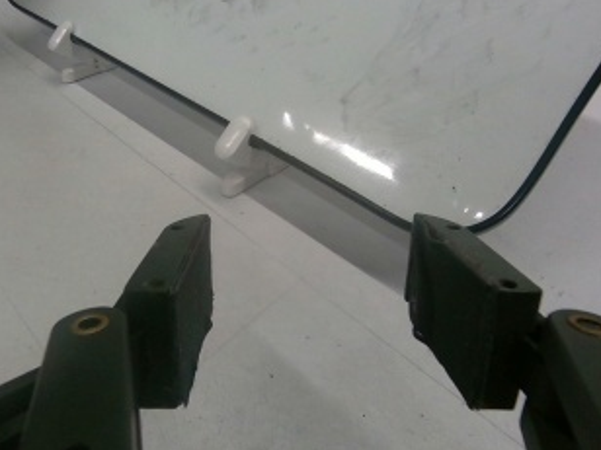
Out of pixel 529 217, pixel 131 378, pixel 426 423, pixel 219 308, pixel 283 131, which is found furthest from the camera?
pixel 529 217

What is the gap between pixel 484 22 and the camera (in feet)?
0.55

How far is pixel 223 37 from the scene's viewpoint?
0.713 ft

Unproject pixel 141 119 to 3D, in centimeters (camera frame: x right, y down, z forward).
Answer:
(-10.0, -6.6, 25.8)

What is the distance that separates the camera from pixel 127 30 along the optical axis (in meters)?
0.25

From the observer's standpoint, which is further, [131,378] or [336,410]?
[336,410]

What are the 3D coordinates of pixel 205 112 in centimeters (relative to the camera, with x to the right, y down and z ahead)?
(-4.9, -5.8, 21.3)

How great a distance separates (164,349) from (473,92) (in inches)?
5.80

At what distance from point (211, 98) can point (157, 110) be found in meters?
0.07

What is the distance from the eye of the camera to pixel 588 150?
26.0cm

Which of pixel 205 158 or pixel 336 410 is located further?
pixel 205 158

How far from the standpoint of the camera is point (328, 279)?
0.18 meters

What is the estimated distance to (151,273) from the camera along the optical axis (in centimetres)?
7.4

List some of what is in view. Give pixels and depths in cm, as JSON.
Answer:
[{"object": "whiteboard", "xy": [367, 57], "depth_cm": 18.4}]

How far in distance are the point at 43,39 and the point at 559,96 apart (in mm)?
362

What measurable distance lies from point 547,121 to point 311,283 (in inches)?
4.15

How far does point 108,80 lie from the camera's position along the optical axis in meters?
0.29

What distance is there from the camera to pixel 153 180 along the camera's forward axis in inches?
8.66
